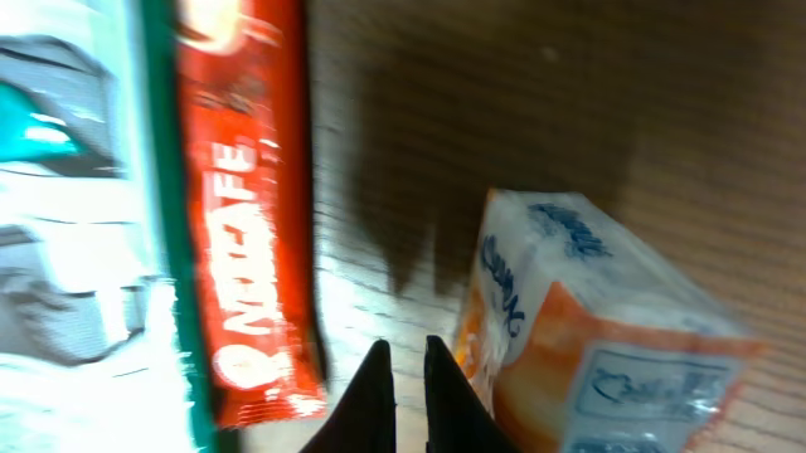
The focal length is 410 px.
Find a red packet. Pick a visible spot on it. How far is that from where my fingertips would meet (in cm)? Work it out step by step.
Where the fingertips would meet: pixel (398, 374), depth: about 9.5 cm
Red packet: pixel (242, 43), depth: about 7.7 cm
Forward = object depth - fingertip depth = 7.7 - 9.5 = -1.8 cm
Right of the fingertips: about -2.9 cm
Down from the fingertips: about -6.9 cm
Straight-line distance = sqrt(forward^2 + right^2 + down^2) = sqrt((-1.8)^2 + (-2.9)^2 + (-6.9)^2) = 7.7 cm
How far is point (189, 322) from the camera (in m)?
0.10
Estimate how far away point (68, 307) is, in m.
0.09
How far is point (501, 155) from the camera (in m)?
0.09
